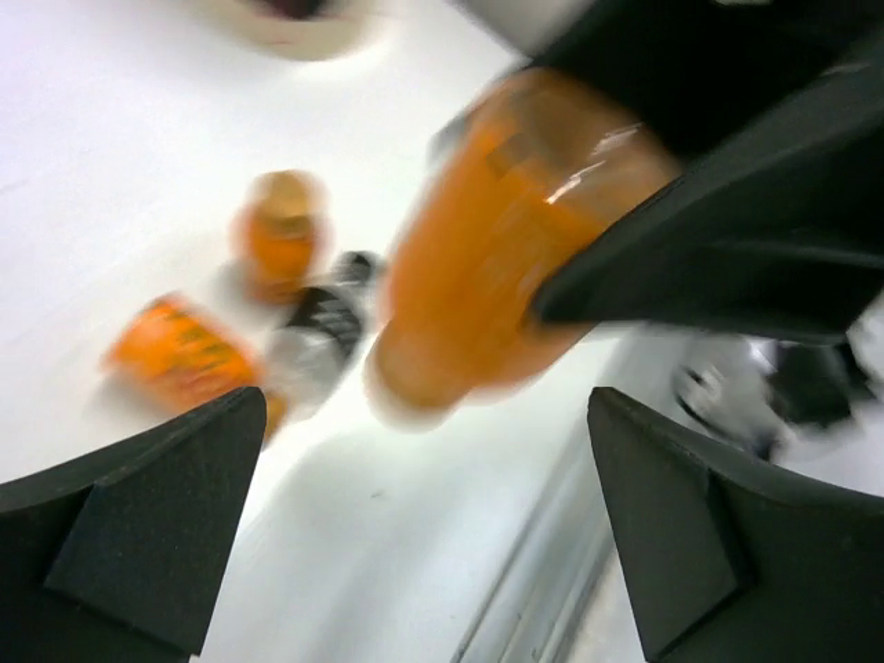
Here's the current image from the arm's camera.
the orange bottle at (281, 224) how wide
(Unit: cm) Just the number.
5.4

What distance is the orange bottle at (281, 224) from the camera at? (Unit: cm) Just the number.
35.7

